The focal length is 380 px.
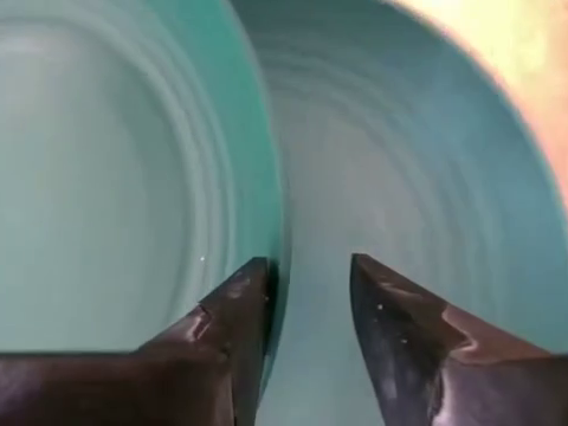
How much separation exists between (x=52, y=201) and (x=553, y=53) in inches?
9.16

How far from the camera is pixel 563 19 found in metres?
0.188

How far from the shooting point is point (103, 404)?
0.035 m

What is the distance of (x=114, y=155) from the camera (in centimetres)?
14.5

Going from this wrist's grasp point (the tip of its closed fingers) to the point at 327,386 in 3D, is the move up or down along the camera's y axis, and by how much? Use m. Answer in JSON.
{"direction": "down", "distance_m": 0.055}

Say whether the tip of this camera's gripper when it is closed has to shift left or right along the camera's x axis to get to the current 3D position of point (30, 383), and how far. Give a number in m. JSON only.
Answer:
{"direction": "left", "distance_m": 0.030}

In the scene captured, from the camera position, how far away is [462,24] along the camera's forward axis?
0.636 ft

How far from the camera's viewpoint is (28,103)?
0.486ft

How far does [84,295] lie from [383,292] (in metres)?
0.113

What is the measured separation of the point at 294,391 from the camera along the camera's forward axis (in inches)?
6.33

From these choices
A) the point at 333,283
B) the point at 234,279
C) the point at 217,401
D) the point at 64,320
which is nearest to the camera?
the point at 217,401

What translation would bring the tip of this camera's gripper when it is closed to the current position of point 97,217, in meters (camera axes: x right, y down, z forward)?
(-0.077, -0.016, 0.034)

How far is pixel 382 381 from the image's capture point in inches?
3.26

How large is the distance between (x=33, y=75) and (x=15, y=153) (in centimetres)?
3.2

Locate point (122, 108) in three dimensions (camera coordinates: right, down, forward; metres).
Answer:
(-0.063, -0.041, 0.145)

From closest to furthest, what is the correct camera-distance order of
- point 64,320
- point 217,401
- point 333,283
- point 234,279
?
point 217,401 < point 234,279 < point 64,320 < point 333,283

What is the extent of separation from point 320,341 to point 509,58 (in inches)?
6.34

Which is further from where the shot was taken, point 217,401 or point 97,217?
point 97,217

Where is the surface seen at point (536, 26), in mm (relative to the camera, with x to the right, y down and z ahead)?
(123, -90, 189)

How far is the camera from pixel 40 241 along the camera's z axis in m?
0.144

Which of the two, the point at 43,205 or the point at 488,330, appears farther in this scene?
the point at 43,205

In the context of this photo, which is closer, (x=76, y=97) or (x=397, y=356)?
(x=397, y=356)

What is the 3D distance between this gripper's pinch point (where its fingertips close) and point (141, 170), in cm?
7.7

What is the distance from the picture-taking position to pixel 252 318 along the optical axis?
0.266ft

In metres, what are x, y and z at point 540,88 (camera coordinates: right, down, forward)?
(0.120, -0.059, 0.183)

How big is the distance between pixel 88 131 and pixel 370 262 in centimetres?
11.7

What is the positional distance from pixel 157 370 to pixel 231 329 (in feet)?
0.106
